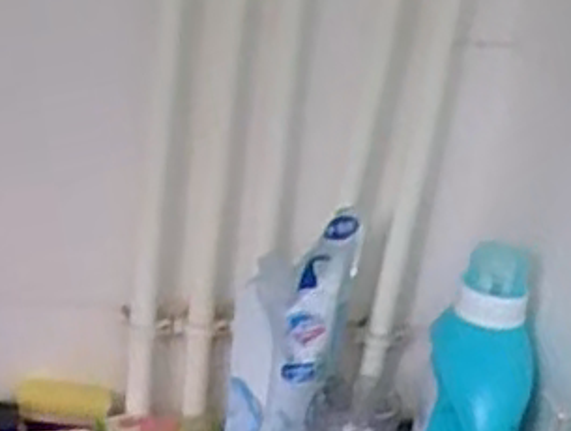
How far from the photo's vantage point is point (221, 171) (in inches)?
41.10

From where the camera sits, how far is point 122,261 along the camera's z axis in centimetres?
114.8

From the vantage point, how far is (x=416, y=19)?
931 mm

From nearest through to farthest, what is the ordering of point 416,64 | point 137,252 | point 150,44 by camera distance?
1. point 150,44
2. point 416,64
3. point 137,252

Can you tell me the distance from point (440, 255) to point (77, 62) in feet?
1.37

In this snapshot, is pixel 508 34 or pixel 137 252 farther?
pixel 137 252

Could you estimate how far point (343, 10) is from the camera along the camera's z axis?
92.8 cm

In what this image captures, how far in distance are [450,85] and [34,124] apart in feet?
1.19

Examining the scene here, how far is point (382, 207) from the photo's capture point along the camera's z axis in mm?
1023

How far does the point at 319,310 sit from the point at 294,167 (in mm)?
136

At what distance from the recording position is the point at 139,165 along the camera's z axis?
1023mm

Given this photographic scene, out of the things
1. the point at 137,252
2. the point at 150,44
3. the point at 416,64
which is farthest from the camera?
the point at 137,252

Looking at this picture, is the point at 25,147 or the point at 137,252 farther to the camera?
the point at 137,252

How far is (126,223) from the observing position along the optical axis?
3.611ft

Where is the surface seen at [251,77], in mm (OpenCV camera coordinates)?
(-30, -121, 974)

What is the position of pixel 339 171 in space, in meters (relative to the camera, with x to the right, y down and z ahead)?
(0.051, -0.041, 1.032)

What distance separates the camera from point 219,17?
2.927 ft

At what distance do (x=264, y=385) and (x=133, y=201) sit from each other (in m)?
0.22

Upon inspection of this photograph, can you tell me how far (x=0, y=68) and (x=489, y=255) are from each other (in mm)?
401

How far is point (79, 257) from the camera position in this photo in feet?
3.67

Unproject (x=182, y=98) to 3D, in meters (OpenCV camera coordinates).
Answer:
(-0.089, -0.101, 0.961)

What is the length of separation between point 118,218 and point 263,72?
8.80 inches
